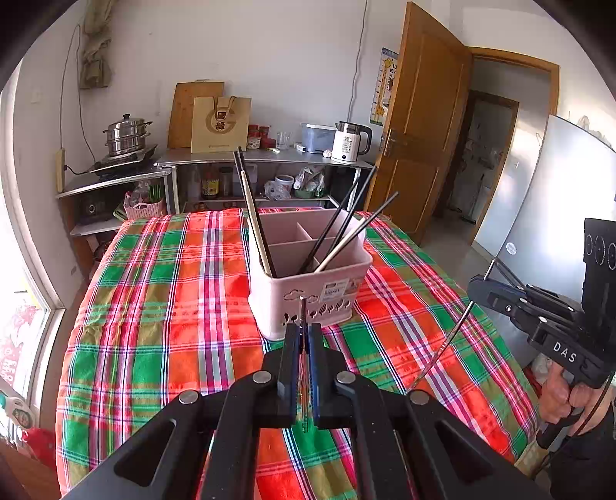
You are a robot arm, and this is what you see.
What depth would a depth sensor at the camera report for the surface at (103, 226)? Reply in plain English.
I'd say 932 millimeters.
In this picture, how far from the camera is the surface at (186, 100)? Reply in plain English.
I'd estimate 1023 millimeters.
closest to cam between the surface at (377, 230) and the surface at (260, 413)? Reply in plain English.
Looks like the surface at (260, 413).
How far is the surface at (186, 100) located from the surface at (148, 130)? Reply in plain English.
Looks like 306 millimeters.
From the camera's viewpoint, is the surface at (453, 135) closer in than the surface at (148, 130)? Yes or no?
No
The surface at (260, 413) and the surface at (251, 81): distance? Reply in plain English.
1645 millimeters or so.
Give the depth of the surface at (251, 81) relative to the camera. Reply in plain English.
Approximately 1113 millimeters.
